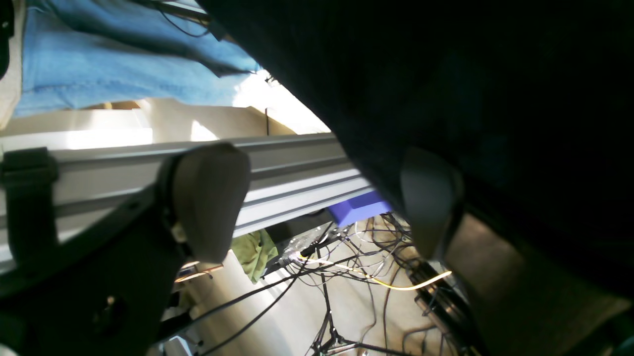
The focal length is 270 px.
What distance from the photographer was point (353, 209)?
1.210 feet

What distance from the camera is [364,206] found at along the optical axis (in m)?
0.383

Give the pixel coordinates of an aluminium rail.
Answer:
(297, 168)
